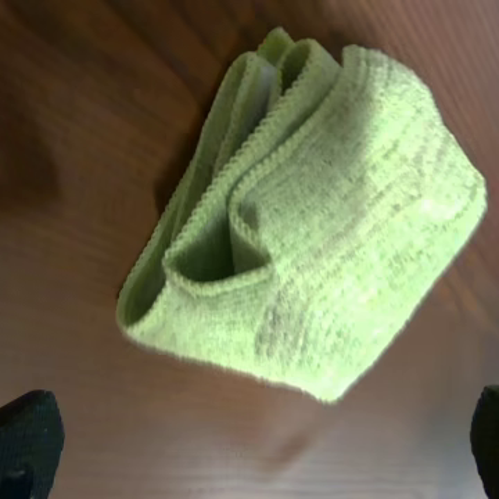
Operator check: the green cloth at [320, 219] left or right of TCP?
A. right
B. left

A.

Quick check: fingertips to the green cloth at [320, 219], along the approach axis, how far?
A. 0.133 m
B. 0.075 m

B.

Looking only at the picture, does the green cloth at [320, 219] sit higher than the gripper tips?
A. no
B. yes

B.

